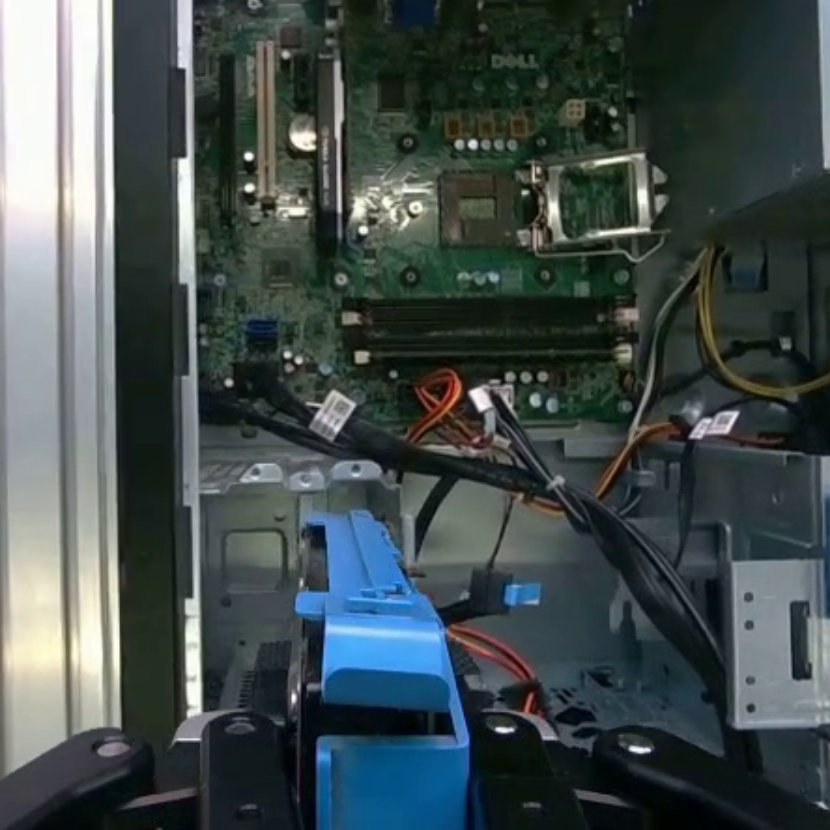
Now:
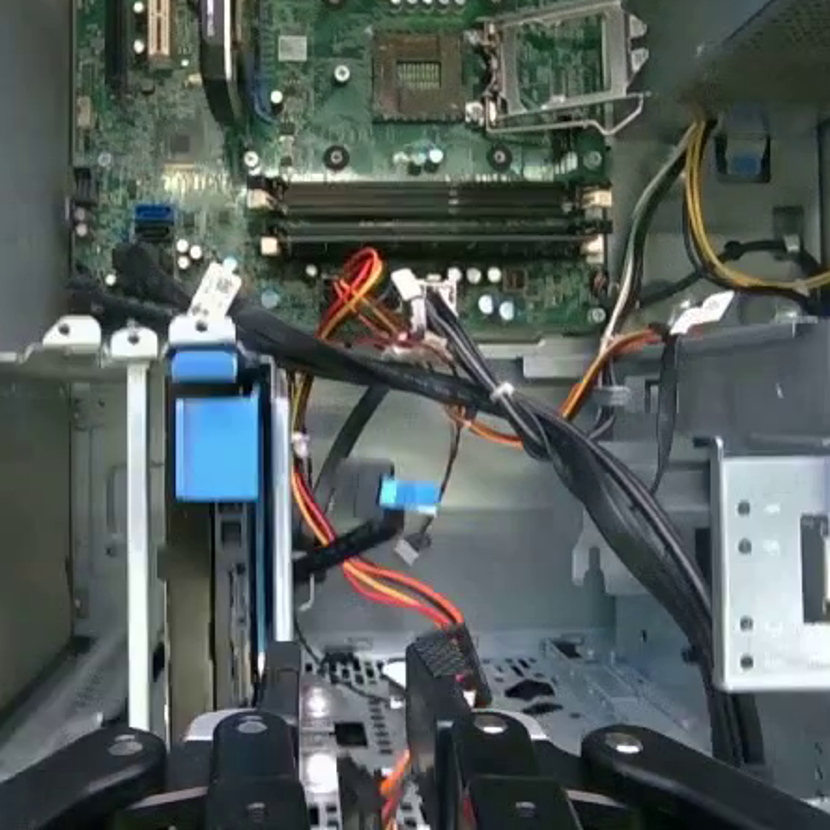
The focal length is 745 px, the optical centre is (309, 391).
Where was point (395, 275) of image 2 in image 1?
[471, 393]
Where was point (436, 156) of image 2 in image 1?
[493, 275]
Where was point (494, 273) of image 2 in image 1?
[542, 375]
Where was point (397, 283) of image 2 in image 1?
[473, 399]
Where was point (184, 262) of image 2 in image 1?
[289, 367]
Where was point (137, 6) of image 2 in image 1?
[247, 155]
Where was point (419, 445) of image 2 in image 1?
[478, 511]
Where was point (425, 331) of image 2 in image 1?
[494, 435]
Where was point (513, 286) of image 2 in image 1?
[557, 385]
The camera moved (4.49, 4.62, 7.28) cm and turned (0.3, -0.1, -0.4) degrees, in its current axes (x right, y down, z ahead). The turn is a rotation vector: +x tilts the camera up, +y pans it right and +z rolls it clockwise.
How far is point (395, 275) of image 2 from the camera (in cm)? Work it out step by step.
Match in image 1: (471, 393)
Lens distortion: small
With the camera's turn undone = (471, 393) rotated by (-0.3, 0.1, 0.4) degrees = (472, 398)
Shift in y = 398 - 275 = 123 px
Pixels from centre = 398 - 391 = 7 px
Depth = (focal length * move down - pixels from centre * move ahead) / shift = (745 * 4.62 - 7 * 7.28) / 123 = (3441.9 - 50.96) / 123 = 3390.94 / 123 = 27.6 cm
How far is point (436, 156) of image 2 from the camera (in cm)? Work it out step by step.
Match in image 1: (493, 275)
Lens distortion: small
With the camera's turn undone = (493, 275) rotated by (-0.3, 0.1, 0.4) degrees = (495, 280)
Shift in y = 280 - 156 = 124 px
Pixels from centre = 280 - 391 = -111 px
Depth = (focal length * move down - pixels from centre * move ahead) / shift = (745 * 4.62 - (-111) * 7.28) / 124 = (3441.9 - (-808.08)) / 124 = 4249.98 / 124 = 34.3 cm
